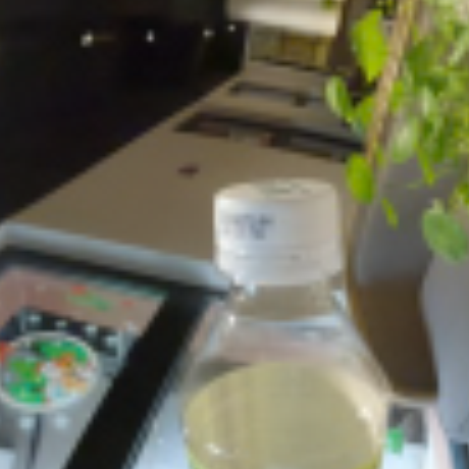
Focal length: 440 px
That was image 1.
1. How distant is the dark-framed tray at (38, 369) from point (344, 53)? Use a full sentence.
Point (344, 53) and the dark-framed tray at (38, 369) sit about 377 cm from each other.
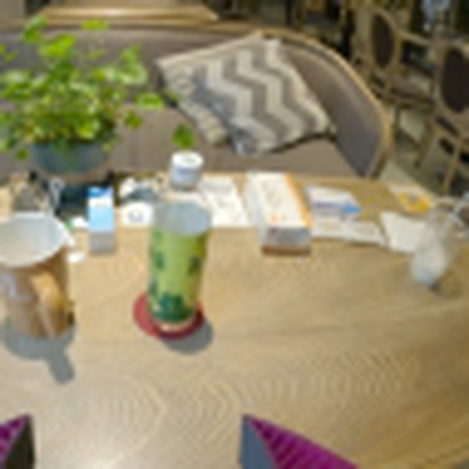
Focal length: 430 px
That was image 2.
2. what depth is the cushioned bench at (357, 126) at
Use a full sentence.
Seen from the camera, the cushioned bench at (357, 126) lies at a depth of 146 cm.
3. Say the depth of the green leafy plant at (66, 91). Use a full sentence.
The distance from the camera to the green leafy plant at (66, 91) is 56 cm.
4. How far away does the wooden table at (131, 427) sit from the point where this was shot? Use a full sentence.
The wooden table at (131, 427) is at a depth of 40 cm.
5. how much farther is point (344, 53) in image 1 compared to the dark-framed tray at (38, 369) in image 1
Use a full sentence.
Taking the dark-framed tray at (38, 369) in image 1 as the reference, point (344, 53) in image 1 is farther away by 262 cm.
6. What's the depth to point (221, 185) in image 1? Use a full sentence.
From where the picture was taken, point (221, 185) in image 1 is about 268 cm away.
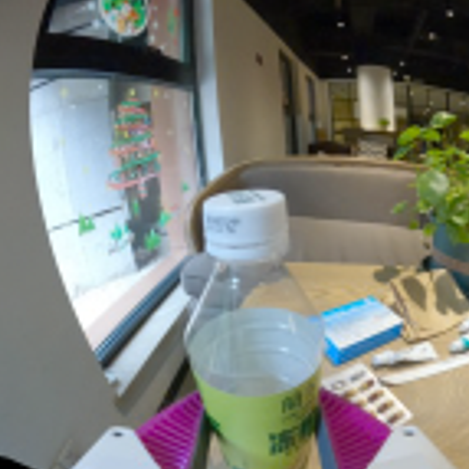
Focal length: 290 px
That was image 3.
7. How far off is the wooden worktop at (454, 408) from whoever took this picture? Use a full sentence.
The wooden worktop at (454, 408) lies at roughly 18 cm from the camera.
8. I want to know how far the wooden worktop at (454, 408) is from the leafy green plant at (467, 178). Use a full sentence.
From the wooden worktop at (454, 408) to the leafy green plant at (467, 178) it is 30 cm.
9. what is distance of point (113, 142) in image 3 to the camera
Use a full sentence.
The distance between the lens and point (113, 142) in image 3 is 99 cm.
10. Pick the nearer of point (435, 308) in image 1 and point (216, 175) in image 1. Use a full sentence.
Of point (435, 308) in image 1 and point (216, 175) in image 1, the one in front from the camera's view is point (435, 308) in image 1.
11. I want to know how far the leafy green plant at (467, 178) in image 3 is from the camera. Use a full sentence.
The camera's distance to the leafy green plant at (467, 178) in image 3 comes out to 30 cm.
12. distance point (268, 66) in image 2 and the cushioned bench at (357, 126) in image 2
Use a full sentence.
Measured point to point, point (268, 66) in image 2 and the cushioned bench at (357, 126) in image 2 are 38 cm apart.
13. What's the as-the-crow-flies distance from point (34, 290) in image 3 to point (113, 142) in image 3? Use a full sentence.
distance from point (34, 290) in image 3 to point (113, 142) in image 3 is roughly 67 cm
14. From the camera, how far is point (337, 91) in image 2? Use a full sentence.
Point (337, 91) in image 2 appears at a camera distance of 152 cm.
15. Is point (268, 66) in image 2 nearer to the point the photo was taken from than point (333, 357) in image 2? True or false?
False
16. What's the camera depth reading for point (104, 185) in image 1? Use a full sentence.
The distance from the camera to point (104, 185) in image 1 is 252 cm.
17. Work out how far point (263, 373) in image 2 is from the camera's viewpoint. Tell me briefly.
Point (263, 373) in image 2 sits 49 cm from the camera.
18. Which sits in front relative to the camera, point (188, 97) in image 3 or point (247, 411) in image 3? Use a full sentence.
Of point (188, 97) in image 3 and point (247, 411) in image 3, the one in front from the camera's view is point (247, 411) in image 3.
